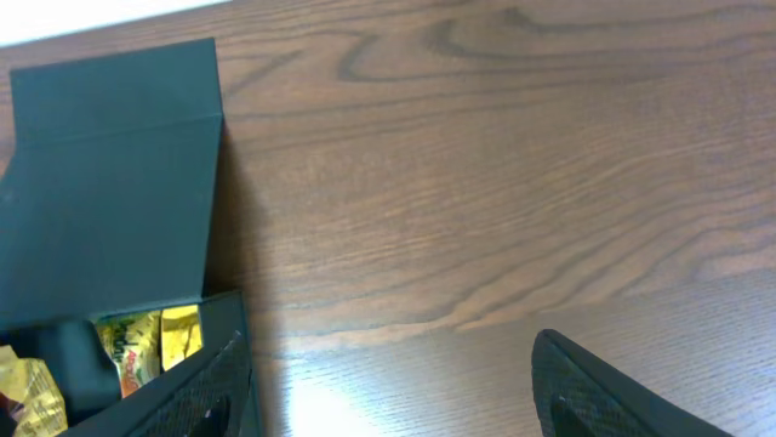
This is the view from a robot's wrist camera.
Does aligning the hand with the yellow packet @ (30, 396) involve moving right?
No

find the forward offset of the yellow packet @ (30, 396) from the fingertips along the tool axis
(Unit: mm) Just the number.
118

How far above or below the gripper's pointing line is the yellow packet @ (30, 396) in the wrist camera image? (Unit: mm) Just the number. Positive means down.
151

